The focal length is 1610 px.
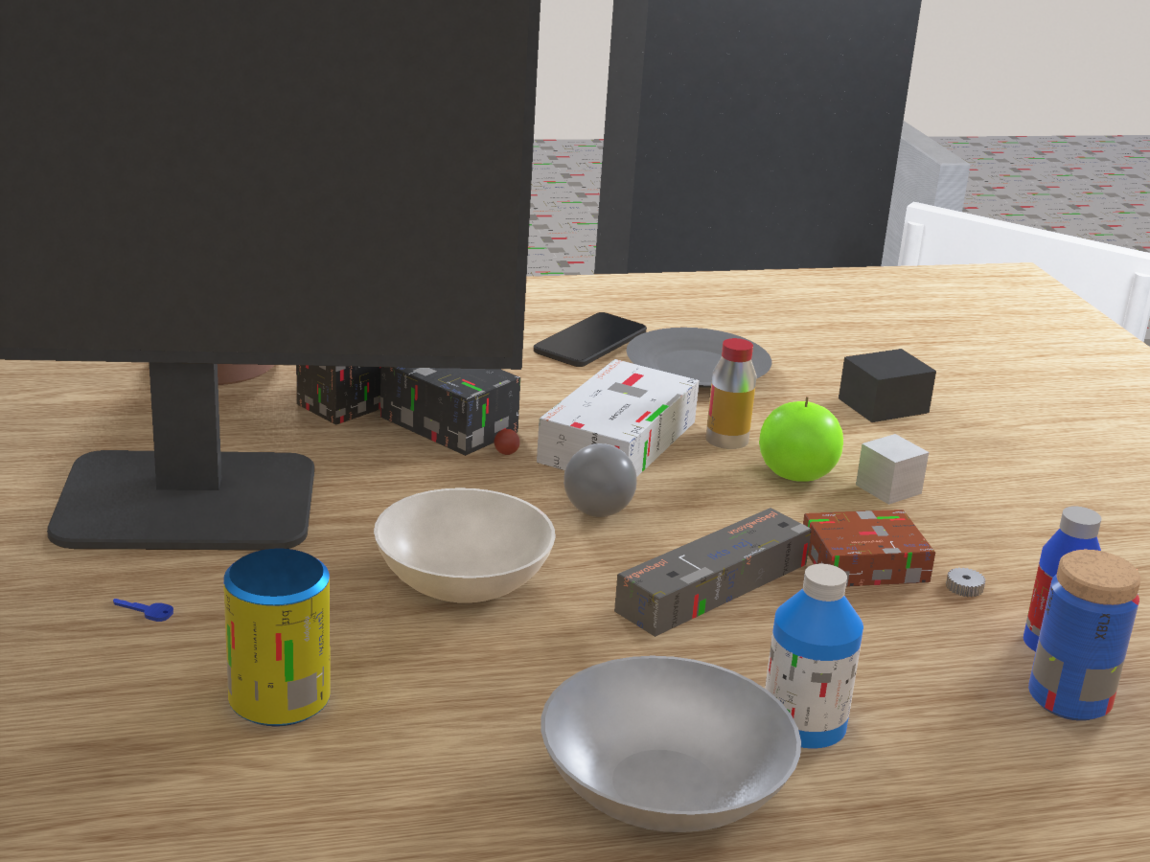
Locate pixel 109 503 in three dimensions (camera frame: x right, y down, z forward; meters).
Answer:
(-0.410, 0.064, 1.421)

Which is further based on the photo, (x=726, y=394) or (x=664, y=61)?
(x=664, y=61)

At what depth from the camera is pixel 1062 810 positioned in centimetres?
113.3

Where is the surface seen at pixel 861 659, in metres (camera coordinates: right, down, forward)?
(0.229, 0.183, 1.289)

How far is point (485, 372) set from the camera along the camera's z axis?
1599 millimetres

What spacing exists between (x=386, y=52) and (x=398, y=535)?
400 millimetres

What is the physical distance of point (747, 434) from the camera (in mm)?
1621

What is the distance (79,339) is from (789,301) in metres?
0.936

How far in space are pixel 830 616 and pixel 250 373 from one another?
0.776 metres

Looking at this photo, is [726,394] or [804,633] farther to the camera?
[726,394]

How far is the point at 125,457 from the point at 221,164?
13.12 inches

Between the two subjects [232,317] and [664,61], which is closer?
[232,317]

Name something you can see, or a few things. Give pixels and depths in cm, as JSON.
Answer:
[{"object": "box", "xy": [451, 404], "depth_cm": 155.6}, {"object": "cube", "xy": [891, 468], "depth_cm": 151.7}]

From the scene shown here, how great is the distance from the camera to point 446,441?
1.578m

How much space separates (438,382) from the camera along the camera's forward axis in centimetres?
157.0

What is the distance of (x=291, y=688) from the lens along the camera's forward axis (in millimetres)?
1148

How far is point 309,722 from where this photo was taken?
1.171 m

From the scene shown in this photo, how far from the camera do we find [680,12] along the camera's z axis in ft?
8.625
